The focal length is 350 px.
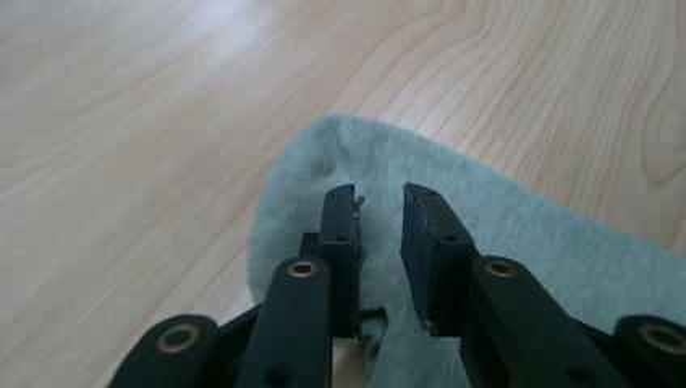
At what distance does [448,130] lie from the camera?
15.2cm

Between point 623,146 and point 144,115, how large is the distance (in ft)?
0.687

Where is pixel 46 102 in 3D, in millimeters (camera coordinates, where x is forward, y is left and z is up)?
(165, 141, 43)

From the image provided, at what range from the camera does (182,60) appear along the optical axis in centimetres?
17.4

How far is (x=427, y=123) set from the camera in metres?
0.153

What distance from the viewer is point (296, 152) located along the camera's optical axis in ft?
0.424

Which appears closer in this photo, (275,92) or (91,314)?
(91,314)

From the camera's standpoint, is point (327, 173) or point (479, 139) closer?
point (327, 173)

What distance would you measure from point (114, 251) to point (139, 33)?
0.120 meters

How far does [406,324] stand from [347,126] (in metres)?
0.075

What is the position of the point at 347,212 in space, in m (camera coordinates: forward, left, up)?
(0.080, -0.001, -0.004)

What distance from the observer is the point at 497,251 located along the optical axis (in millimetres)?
115

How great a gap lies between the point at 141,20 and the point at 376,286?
18.9 centimetres

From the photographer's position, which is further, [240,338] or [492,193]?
[492,193]

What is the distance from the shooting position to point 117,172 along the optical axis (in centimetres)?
14.7

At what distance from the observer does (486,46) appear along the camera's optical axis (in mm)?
173

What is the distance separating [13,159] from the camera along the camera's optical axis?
0.151m

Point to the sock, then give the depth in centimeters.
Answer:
(518, 235), 11.8 centimeters
